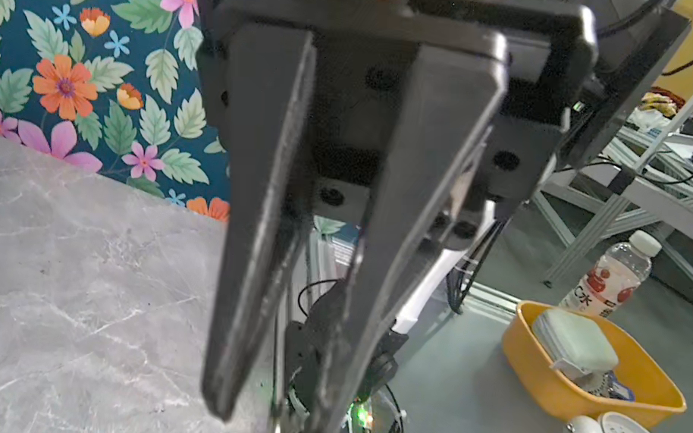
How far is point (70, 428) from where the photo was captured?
40.3 cm

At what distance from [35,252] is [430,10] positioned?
1.742ft

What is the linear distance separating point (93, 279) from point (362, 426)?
0.324m

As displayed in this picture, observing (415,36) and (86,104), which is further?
(86,104)

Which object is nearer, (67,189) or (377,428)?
(377,428)

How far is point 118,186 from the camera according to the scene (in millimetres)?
656

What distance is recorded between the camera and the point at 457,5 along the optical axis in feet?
0.415

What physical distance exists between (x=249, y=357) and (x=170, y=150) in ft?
2.224

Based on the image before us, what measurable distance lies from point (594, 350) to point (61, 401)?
688 millimetres

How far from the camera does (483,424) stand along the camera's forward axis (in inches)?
26.08

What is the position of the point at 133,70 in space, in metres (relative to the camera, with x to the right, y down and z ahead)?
(-0.298, -0.189, 0.659)

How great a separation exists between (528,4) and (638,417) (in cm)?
77.8

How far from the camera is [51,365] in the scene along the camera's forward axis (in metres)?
0.432

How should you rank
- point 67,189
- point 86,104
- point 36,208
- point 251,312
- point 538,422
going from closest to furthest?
point 251,312 → point 36,208 → point 67,189 → point 86,104 → point 538,422

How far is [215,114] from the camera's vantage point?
155 mm

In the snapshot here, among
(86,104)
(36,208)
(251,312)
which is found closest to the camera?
(251,312)

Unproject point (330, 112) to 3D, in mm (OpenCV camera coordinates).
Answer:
(-6, -27, 139)

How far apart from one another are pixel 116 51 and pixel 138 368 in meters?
0.400

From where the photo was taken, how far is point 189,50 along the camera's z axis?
2.147 ft

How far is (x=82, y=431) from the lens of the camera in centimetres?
40.7

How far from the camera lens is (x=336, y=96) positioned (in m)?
0.134

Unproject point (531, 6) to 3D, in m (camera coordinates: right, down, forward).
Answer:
(0.043, -0.047, 0.127)
